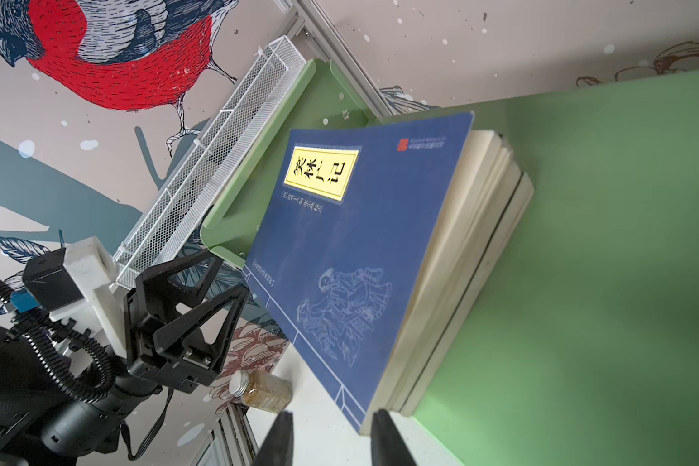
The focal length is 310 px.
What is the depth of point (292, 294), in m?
0.203
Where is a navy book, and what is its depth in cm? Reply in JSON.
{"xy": [334, 259], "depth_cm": 17.8}
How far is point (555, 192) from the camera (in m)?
0.157
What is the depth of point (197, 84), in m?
0.541
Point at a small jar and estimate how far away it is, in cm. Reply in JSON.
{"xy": [265, 391], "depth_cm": 57.2}
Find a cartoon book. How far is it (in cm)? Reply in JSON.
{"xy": [398, 204], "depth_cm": 15.0}
